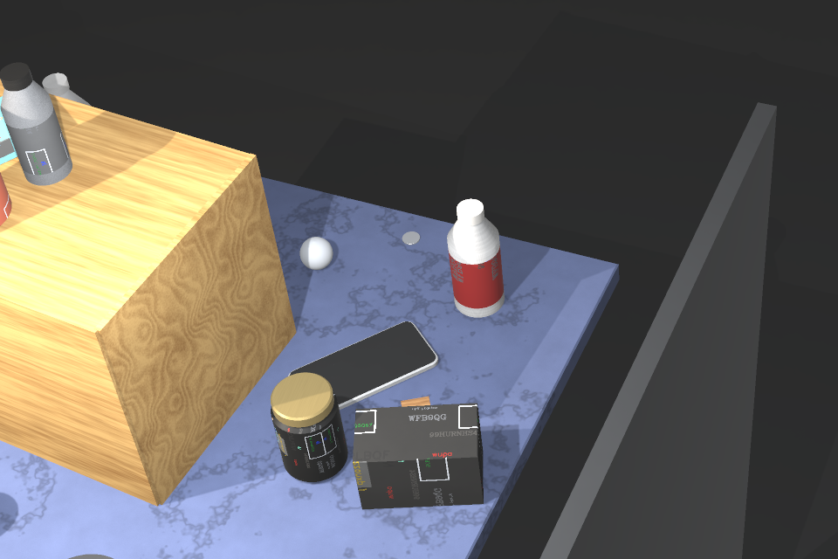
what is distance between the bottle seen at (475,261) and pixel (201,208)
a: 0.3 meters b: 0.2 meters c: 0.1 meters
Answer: a
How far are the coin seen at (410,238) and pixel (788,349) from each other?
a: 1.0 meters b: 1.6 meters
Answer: a
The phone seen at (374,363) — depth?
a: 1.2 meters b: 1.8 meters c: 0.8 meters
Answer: b
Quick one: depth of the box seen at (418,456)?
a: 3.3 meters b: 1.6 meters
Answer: b
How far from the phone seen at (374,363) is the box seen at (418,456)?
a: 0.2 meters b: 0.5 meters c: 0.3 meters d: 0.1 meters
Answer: a
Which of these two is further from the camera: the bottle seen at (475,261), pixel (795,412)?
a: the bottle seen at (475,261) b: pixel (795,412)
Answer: b
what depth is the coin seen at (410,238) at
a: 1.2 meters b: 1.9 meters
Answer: b
